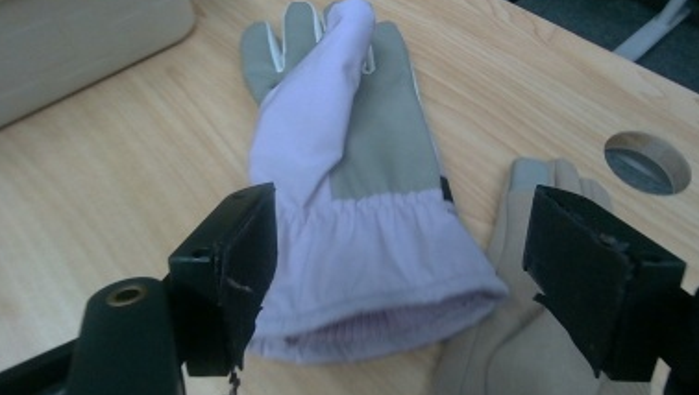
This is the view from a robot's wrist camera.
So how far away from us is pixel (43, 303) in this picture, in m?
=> It's about 0.198 metres away.
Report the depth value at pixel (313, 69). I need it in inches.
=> 8.5 inches.
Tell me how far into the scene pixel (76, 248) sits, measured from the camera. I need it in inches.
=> Pixel (76, 248) sits about 8.4 inches away.
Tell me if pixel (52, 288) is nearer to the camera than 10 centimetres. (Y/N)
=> N.
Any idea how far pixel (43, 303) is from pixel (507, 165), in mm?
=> approx 256 millimetres
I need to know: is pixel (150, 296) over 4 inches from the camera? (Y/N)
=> N.
